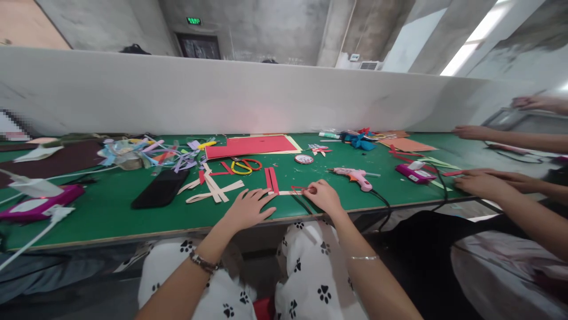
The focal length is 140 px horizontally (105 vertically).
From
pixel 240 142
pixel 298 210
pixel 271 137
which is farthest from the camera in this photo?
pixel 271 137

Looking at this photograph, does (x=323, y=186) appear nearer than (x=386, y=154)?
Yes

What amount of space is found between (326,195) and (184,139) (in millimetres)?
692

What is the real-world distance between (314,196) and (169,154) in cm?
55.7

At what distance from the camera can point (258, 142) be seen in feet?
2.26

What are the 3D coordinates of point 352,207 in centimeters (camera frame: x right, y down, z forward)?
(19.4, 17.1, 37.5)

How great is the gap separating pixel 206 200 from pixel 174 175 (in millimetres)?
178

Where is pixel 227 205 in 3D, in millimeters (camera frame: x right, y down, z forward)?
(-130, 153, 349)

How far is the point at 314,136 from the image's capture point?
0.79 m

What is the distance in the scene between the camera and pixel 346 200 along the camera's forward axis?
1.293ft

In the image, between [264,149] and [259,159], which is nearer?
[259,159]

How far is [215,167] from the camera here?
486 mm

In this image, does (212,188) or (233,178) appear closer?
(212,188)

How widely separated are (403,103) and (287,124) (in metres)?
0.61

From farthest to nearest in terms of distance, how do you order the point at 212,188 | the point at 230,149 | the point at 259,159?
the point at 230,149, the point at 259,159, the point at 212,188

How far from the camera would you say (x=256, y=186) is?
40.8 centimetres

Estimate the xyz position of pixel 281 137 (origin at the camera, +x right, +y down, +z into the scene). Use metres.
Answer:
(0.013, -0.153, 0.754)

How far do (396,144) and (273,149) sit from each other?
25.40 inches

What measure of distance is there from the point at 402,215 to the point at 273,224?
1.27 meters

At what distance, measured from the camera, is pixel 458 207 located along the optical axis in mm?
1230

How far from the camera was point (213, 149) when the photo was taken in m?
0.59

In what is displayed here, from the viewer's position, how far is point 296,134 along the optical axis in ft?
2.63

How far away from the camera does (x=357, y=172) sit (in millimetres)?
464
